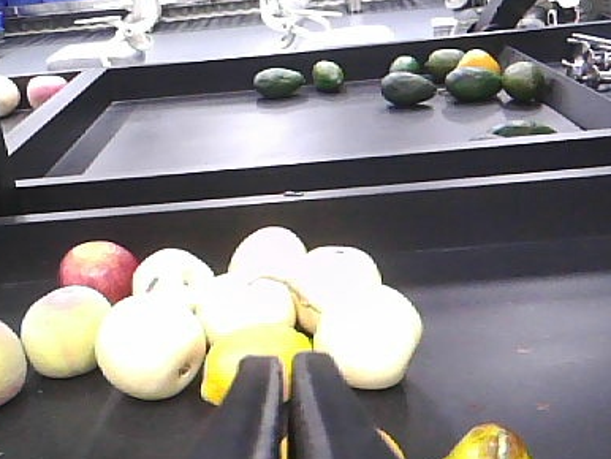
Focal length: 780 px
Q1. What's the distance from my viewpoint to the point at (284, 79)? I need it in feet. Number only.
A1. 4.9

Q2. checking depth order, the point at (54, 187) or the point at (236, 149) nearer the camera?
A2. point at (54, 187)

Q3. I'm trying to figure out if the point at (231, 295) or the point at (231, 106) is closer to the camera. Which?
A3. point at (231, 295)

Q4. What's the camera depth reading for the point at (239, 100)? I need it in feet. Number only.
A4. 5.0

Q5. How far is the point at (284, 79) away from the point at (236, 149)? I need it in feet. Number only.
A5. 1.1

